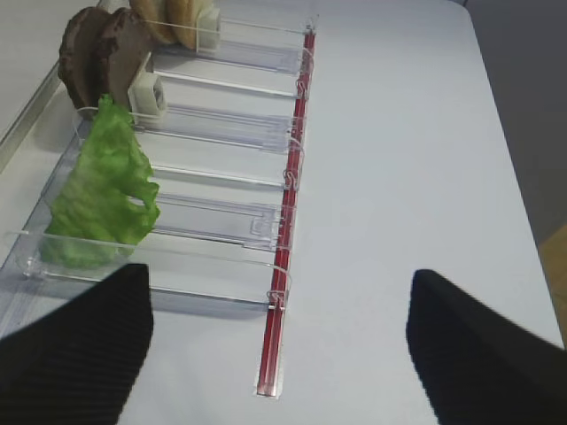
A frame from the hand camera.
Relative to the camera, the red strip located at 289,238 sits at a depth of 331 mm.
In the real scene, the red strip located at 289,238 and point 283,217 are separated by 20 mm, point to point.
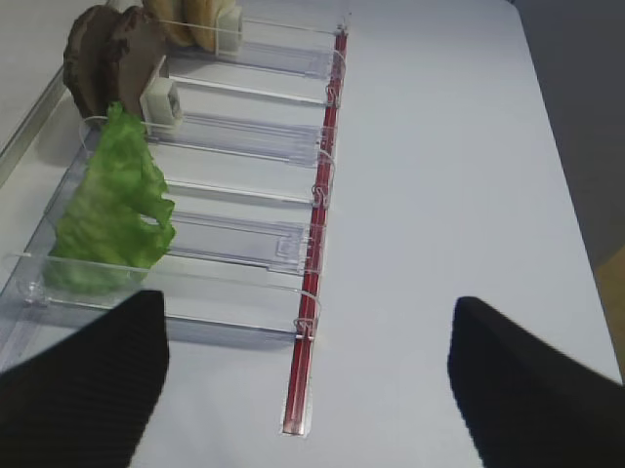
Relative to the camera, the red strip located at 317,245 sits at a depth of 338 mm.
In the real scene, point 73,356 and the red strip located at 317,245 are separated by 258 mm, point to point.
